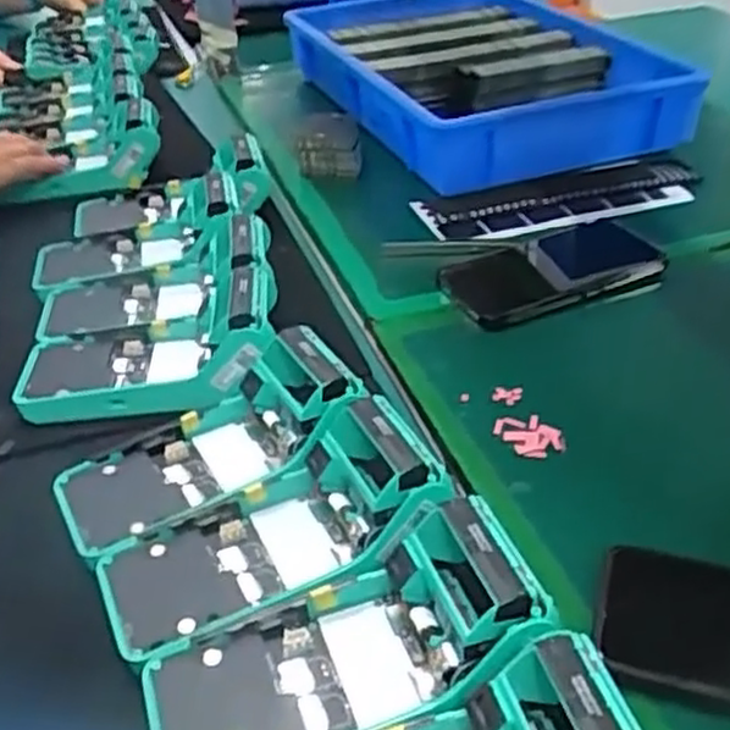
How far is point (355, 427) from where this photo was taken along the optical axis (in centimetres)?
46.3

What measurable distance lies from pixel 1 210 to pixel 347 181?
0.333 metres

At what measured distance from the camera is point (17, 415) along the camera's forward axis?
0.553 metres

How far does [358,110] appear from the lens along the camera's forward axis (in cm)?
90.8

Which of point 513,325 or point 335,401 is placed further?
point 513,325

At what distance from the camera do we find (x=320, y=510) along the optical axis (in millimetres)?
464

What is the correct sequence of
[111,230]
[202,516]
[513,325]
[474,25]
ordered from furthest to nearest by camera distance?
[474,25] → [111,230] → [513,325] → [202,516]

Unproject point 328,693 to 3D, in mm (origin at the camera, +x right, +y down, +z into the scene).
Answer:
(-16, 144, 381)

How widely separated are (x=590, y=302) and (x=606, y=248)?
0.314ft

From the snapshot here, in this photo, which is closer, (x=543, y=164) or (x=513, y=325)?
(x=513, y=325)

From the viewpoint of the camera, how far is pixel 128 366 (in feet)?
1.927

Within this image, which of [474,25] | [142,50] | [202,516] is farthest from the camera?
[142,50]

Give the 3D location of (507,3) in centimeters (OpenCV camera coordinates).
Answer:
(17.4, -44.3, 105.4)

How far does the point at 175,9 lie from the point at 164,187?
833mm

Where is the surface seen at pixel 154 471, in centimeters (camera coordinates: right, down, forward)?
(-12.3, 6.2, 50.4)

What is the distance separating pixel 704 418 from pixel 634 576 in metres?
0.156

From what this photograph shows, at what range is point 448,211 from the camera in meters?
0.752

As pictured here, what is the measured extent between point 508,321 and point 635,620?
0.784 ft

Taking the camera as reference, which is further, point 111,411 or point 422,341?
point 422,341

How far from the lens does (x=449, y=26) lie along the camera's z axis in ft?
3.269

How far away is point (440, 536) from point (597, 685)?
0.112 m

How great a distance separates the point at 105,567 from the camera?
0.439 meters

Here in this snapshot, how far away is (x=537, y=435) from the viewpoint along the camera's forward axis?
51.6 centimetres
